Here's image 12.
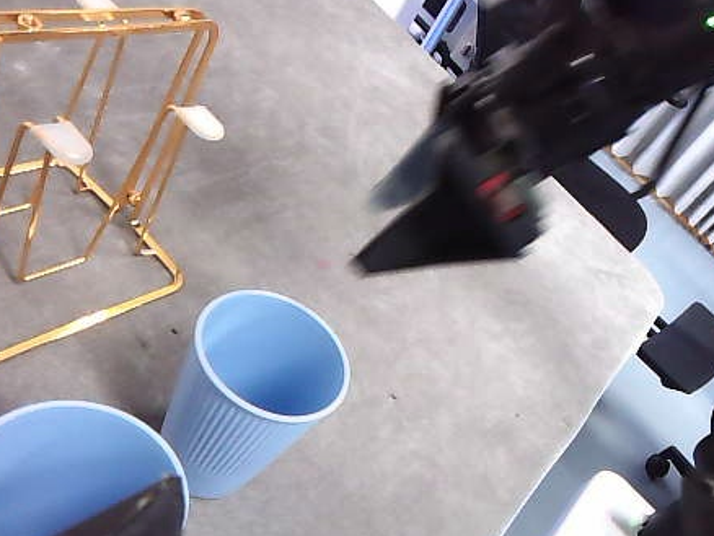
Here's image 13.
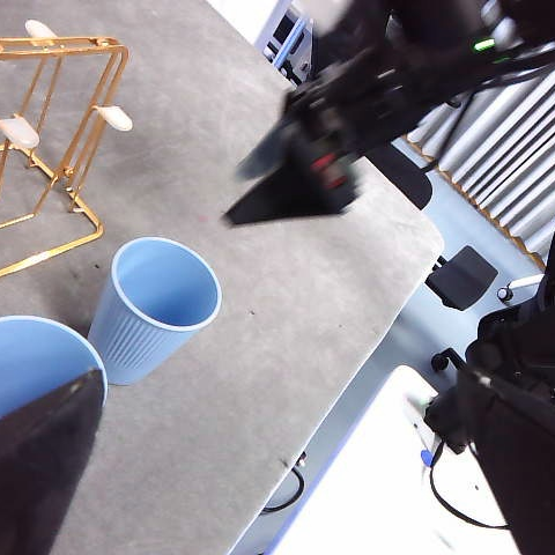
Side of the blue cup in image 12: left.
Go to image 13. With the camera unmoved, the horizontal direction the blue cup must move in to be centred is right.
